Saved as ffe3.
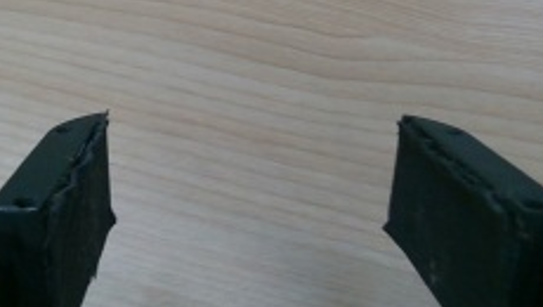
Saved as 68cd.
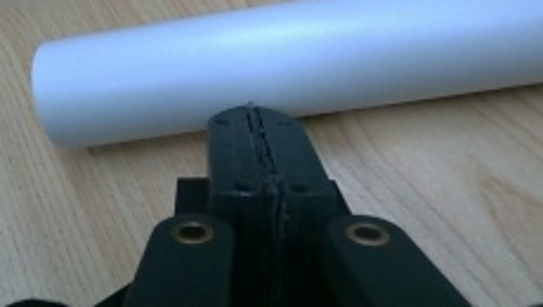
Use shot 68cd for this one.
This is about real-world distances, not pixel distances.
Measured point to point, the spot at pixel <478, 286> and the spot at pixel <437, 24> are 2 inches apart.
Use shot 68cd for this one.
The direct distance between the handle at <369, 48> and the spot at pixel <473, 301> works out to 2 inches.
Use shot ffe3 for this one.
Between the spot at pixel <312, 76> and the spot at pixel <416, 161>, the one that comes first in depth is the spot at pixel <416, 161>.
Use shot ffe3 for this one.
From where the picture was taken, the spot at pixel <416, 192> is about 4 inches away.
